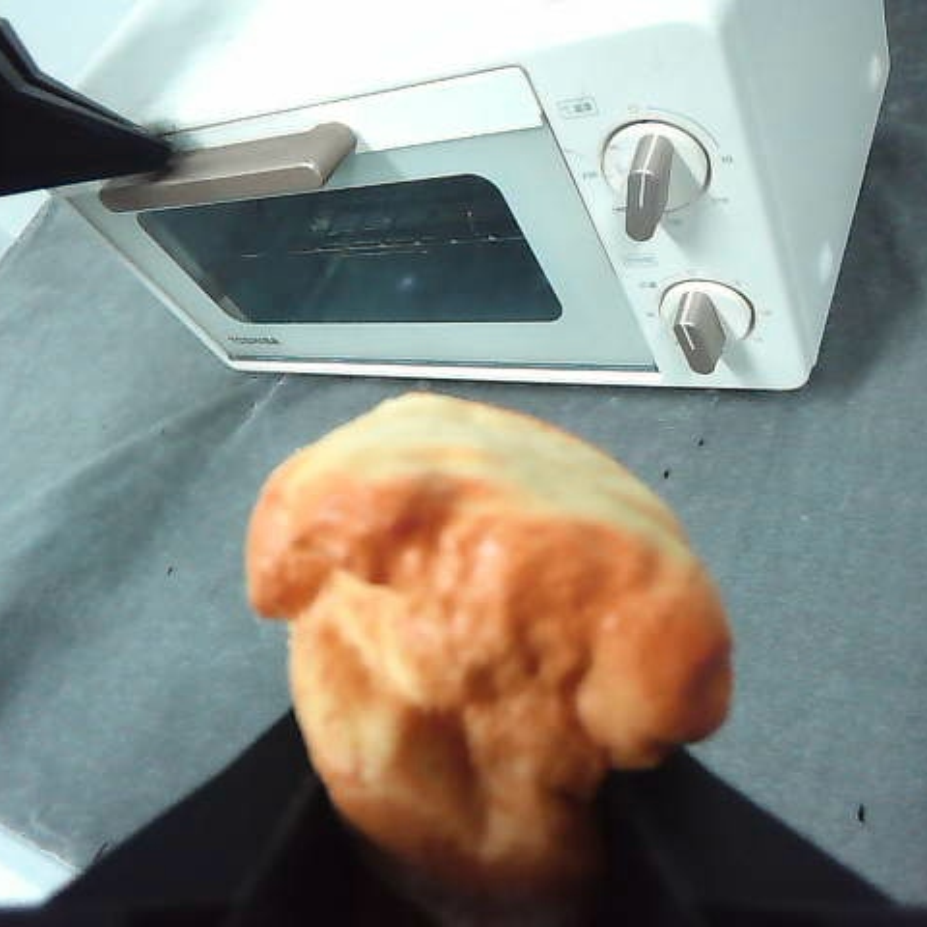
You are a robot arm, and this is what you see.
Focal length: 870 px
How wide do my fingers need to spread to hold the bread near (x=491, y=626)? 4.7 cm
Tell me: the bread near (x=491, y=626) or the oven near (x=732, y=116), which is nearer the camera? the bread
